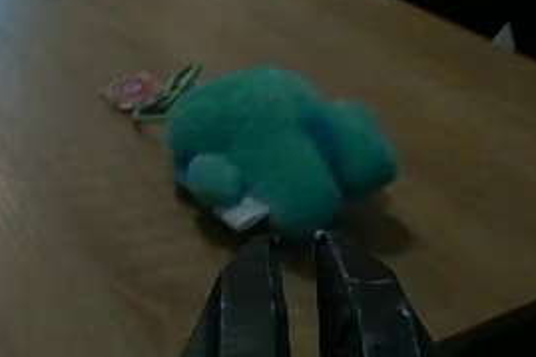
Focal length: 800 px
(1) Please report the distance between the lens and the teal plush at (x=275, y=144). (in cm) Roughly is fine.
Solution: 32 centimeters
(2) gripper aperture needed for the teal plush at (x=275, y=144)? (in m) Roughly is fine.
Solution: 0.10 meters
